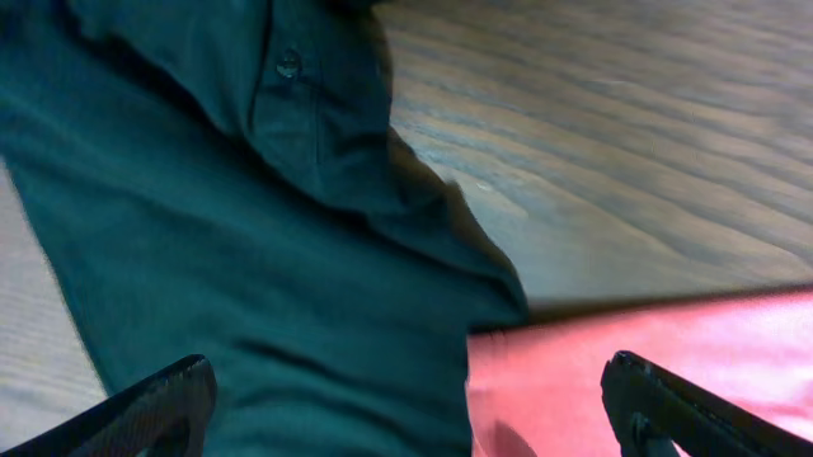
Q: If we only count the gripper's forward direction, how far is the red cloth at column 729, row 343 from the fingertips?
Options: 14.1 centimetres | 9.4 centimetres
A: 9.4 centimetres
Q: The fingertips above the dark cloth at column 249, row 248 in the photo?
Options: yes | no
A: no
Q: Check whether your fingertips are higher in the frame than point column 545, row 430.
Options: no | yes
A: yes
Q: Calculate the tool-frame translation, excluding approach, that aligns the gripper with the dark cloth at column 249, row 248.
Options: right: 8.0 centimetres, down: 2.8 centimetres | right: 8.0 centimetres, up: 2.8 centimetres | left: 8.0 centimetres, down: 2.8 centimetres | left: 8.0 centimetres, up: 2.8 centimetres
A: left: 8.0 centimetres, down: 2.8 centimetres
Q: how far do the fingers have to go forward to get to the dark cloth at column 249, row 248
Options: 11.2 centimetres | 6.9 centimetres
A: 11.2 centimetres
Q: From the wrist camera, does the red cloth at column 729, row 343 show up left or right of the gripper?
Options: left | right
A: right
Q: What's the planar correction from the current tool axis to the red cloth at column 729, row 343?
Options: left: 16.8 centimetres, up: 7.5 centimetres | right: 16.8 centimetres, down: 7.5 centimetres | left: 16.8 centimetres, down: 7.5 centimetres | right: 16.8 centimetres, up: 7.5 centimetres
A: right: 16.8 centimetres, down: 7.5 centimetres
